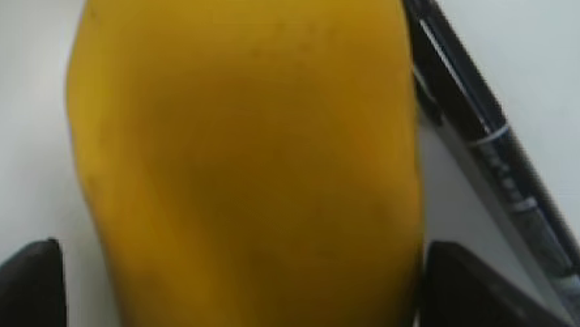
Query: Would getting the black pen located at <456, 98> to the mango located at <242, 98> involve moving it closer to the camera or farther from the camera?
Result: closer
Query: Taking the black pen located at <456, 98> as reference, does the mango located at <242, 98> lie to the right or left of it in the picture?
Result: left
